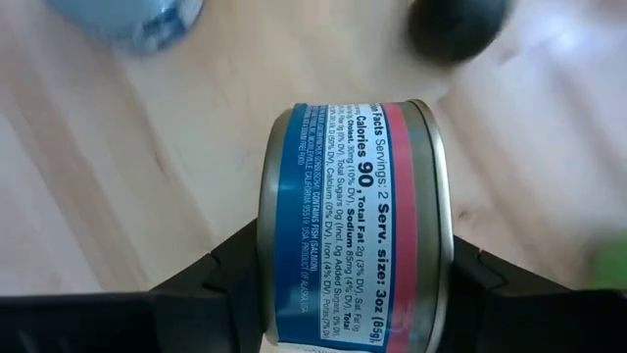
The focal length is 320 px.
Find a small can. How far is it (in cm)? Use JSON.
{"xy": [356, 231], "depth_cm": 7.1}
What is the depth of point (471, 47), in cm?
17.9
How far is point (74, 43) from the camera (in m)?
0.196
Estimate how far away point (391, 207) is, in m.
0.071
